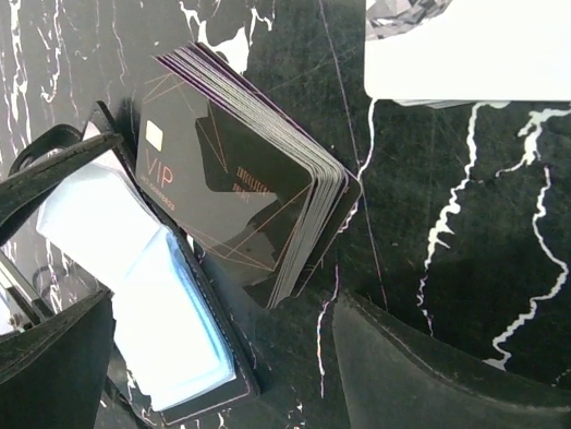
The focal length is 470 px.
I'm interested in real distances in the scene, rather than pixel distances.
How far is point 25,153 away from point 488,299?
241 mm

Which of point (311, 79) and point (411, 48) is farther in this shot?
point (311, 79)

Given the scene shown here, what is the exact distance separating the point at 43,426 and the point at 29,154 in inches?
8.16

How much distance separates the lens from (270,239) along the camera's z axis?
5.74 inches

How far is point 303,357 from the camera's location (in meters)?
0.17

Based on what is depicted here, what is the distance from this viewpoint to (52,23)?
0.26 metres

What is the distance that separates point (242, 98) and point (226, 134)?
1.4 centimetres

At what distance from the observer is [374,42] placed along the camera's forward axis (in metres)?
0.10

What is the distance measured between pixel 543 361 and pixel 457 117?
0.06 meters

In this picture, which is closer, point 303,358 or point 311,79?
point 311,79

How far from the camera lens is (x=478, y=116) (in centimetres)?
11.2

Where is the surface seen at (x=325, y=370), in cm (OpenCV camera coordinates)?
(1.4, 5.6, 16.8)

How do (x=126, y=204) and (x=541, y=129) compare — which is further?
(x=126, y=204)

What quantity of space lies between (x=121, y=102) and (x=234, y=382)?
0.14 meters

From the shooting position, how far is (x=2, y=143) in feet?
1.29

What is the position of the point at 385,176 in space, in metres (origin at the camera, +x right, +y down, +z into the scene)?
(0.026, -0.010, 0.133)

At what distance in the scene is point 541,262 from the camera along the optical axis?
111 millimetres

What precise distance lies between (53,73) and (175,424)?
0.720 feet

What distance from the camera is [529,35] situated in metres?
0.09

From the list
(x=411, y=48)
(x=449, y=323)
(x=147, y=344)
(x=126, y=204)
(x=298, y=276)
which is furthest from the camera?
(x=147, y=344)

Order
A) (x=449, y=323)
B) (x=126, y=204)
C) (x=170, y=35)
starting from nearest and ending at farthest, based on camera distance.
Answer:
(x=449, y=323) < (x=170, y=35) < (x=126, y=204)

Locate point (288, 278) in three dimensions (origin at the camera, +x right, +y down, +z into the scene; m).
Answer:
(0.000, 0.021, 0.154)

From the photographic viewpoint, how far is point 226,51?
0.17 metres
